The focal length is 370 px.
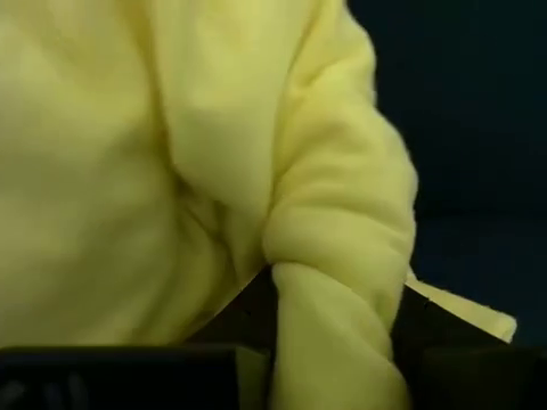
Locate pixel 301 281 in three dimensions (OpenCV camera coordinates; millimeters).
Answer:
(6, 16, 75)

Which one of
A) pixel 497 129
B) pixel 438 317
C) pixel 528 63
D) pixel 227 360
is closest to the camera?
pixel 227 360

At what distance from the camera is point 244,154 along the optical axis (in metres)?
0.101

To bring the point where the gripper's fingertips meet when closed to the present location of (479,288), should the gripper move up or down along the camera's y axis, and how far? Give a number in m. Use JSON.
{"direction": "down", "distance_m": 0.024}

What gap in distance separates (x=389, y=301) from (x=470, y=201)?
166mm

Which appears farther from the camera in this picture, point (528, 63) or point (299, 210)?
point (528, 63)

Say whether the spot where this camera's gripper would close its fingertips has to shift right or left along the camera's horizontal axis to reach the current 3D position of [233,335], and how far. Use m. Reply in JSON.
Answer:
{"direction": "left", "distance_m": 0.019}

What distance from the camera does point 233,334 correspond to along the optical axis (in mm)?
61

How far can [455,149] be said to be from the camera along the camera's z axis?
192 mm

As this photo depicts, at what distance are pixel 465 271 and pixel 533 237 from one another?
3.7 centimetres

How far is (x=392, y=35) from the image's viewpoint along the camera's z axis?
16.3cm

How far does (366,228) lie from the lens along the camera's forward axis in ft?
0.275

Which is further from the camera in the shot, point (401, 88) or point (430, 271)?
point (430, 271)

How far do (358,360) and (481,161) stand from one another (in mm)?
161

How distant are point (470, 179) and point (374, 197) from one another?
141mm

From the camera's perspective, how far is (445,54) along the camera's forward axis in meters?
0.157

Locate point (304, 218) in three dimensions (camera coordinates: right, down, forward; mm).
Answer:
(7, 3, 87)

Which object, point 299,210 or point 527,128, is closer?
point 299,210

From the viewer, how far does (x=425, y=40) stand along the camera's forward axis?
0.156 m

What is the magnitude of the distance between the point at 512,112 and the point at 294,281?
142mm

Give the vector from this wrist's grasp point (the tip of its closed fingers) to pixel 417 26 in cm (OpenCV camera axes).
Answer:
(4.8, -9.4, 4.5)

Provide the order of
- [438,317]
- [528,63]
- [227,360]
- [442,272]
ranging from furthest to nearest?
1. [442,272]
2. [528,63]
3. [438,317]
4. [227,360]

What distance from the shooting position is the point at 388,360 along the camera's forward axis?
0.067 meters

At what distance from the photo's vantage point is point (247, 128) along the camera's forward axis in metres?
0.101

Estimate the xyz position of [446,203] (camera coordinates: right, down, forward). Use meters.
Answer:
(0.105, -0.001, 0.223)

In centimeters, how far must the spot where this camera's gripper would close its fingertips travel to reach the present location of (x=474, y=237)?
14.4

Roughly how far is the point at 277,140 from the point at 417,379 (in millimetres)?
68
